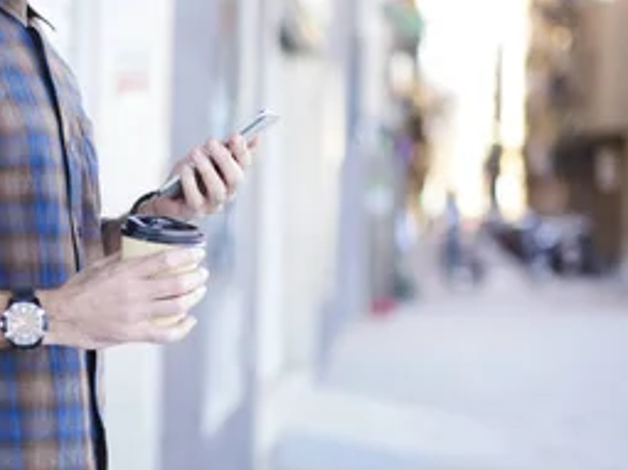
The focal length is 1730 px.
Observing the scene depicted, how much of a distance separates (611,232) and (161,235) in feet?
199

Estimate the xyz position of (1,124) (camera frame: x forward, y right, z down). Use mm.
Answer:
(2165, -396, -141)

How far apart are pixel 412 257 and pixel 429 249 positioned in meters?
10.0

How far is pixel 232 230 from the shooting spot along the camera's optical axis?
27.8 feet

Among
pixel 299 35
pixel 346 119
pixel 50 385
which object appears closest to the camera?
pixel 50 385

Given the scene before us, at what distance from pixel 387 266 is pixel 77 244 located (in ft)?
94.3

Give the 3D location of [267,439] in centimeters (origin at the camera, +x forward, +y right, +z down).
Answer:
(1248, -34, 148)

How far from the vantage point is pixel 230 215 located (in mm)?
8287

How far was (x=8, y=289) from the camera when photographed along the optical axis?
212cm

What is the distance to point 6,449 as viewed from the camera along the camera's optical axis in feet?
7.07

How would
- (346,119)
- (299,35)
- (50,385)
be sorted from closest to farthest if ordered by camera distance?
(50,385) → (299,35) → (346,119)

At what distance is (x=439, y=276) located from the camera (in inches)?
1764

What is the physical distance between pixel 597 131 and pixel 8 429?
64.2 m

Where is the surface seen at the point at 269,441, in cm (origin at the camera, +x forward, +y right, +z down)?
(1242, -32, 149)

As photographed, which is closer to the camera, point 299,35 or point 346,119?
point 299,35

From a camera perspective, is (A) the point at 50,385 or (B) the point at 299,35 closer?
(A) the point at 50,385

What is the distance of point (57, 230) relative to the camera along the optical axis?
2248 millimetres

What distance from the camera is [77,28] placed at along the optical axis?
200 inches

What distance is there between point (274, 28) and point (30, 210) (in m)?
8.90

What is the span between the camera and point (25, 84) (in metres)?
2.25

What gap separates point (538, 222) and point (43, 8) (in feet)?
167

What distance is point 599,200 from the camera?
65.9m
